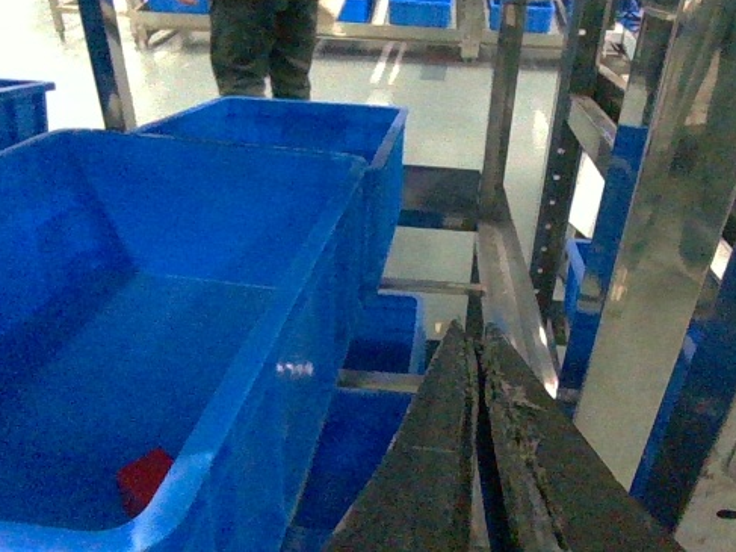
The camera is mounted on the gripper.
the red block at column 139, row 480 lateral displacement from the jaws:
19.4 centimeters left
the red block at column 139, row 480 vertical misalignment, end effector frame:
28.8 centimeters down
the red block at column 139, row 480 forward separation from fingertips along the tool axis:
17.3 centimeters
